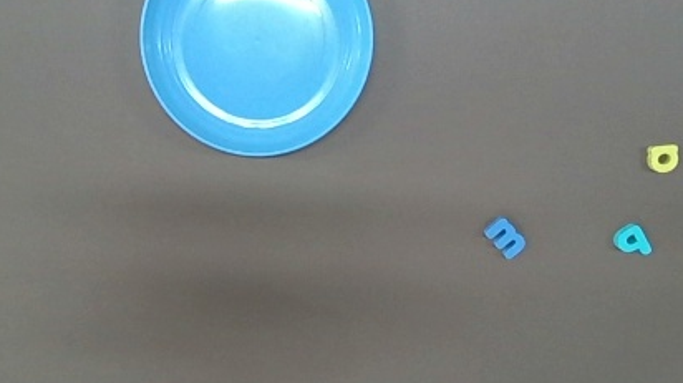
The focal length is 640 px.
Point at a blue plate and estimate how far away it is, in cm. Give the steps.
Position in the image: (256, 29)
Endpoints: (141, 37), (372, 37)
Apparent span = 372 - 141 = 231 px
Real span ~ 19.6 cm
Distance from the camera = focal length * real span / apparent span = 640 * 19.6 / 231 = 54.3 cm
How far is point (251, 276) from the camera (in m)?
0.602
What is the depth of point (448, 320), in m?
0.608
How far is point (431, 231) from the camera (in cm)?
59.4
